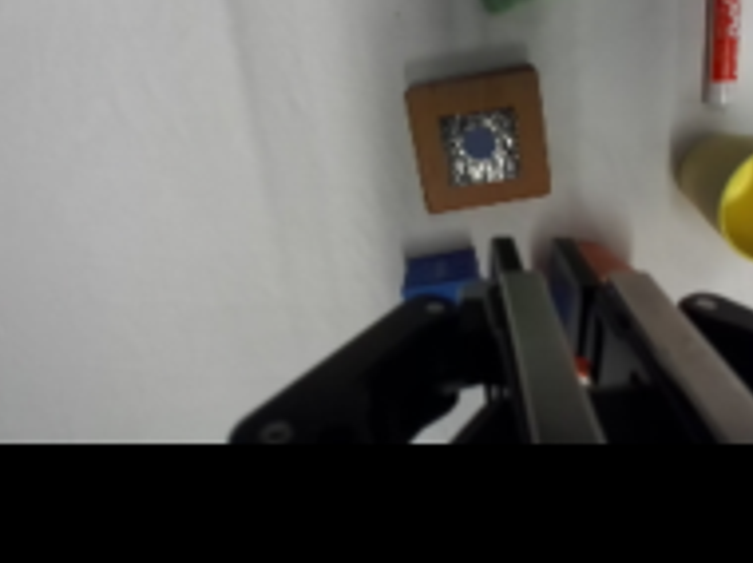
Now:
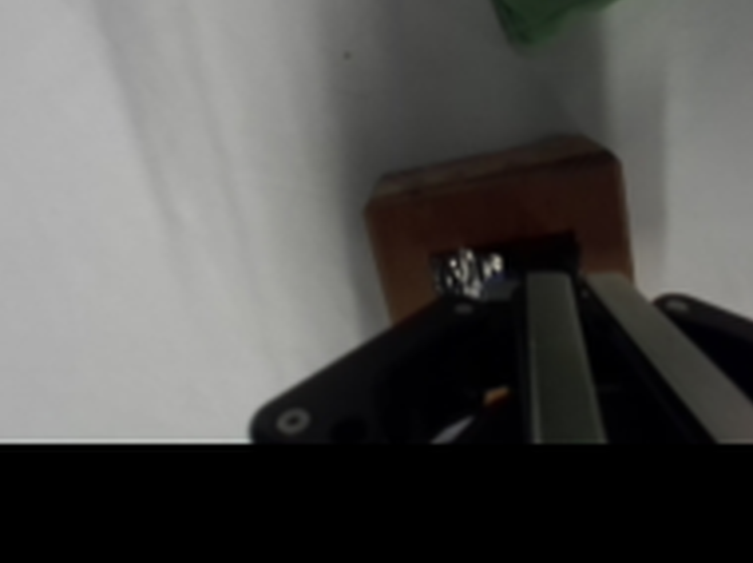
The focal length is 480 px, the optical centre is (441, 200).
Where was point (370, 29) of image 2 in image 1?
[410, 0]
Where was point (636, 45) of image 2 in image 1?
[555, 13]
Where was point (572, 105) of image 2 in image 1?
[520, 46]
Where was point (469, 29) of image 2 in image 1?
[464, 1]
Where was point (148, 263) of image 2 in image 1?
[276, 131]
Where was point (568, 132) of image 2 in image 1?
[517, 62]
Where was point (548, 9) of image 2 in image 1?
out of view
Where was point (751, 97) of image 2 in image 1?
[619, 45]
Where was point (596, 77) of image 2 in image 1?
[533, 31]
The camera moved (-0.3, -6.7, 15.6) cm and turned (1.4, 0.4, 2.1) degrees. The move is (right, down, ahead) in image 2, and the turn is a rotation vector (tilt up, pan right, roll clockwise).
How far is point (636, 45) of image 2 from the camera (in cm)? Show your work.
In image 1: (555, 13)
Lens distortion: small
Corrected for the turn = (555, 13) rotated by (-1.4, -0.4, -2.1) degrees = (544, 23)
Shift in x = 544 − 636 = -92 px
Pixels from centre = 544 − 441 = 103 px
Depth = (focal length × move right − pixels from centre × move ahead) ÷ shift = (480 × (-0.3) − 103 × 15.6) ÷ (-92) = (-144 − 1606.8) ÷ (-92) = -1750.8 ÷ (-92) = 19.0 cm
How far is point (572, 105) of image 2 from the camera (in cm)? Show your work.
In image 1: (520, 46)
Lens distortion: small
Corrected for the turn = (520, 46) rotated by (-1.4, -0.4, -2.1) degrees = (511, 56)
Shift in x = 511 − 572 = -61 px
Pixels from centre = 511 − 441 = 70 px
Depth = (focal length × move right − pixels from centre × move ahead) ÷ shift = (480 × (-0.3) − 70 × 15.6) ÷ (-61) = (-144 − 1092) ÷ (-61) = -1236 ÷ (-61) = 20.3 cm
